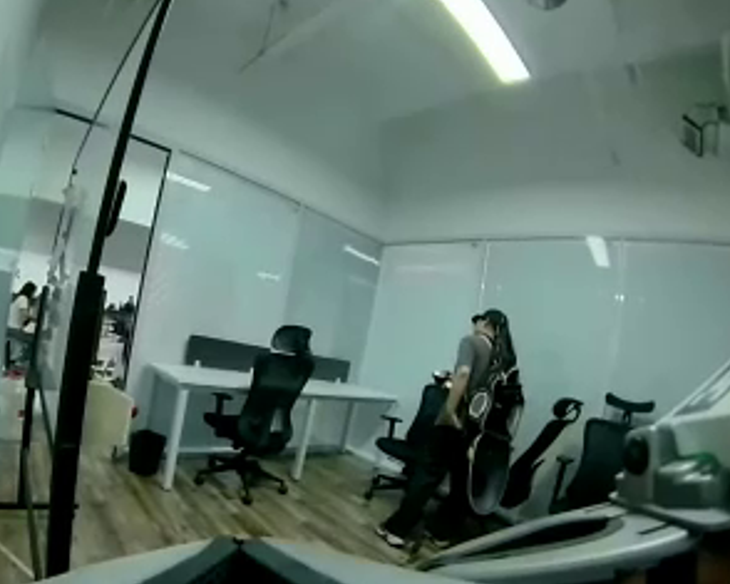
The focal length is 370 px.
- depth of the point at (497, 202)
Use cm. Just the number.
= 368.7
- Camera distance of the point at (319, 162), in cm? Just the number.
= 365.6
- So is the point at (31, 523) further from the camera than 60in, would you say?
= No.
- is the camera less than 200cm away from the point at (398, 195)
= No.
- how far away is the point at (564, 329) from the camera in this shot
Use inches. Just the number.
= 122.2
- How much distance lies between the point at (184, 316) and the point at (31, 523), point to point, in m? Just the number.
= 1.985
